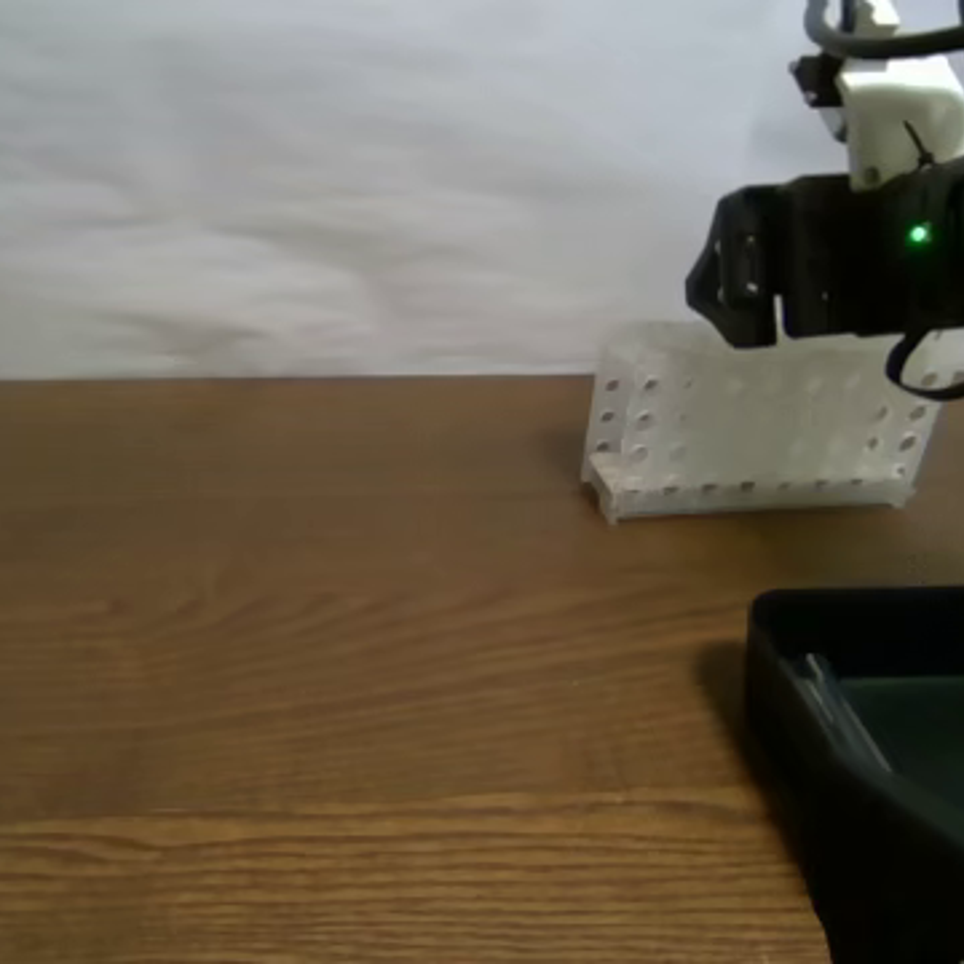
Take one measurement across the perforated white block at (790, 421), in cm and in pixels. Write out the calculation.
Real span ≈ 18.1 cm
Edges: (590, 421), (935, 421)
Apparent span = 935 − 590 = 345 px
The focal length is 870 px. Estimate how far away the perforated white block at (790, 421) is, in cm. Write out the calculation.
Depth = focal length × real span / apparent span = 870 × 18.1 / 345 = 45.6 cm
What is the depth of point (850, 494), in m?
0.478
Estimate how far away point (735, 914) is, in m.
0.269
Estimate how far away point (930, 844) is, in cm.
7.7
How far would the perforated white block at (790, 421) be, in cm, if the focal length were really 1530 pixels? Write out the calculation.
Depth = focal length × real span / apparent span = 1530 × 18.1 / 345 = 80.3 cm
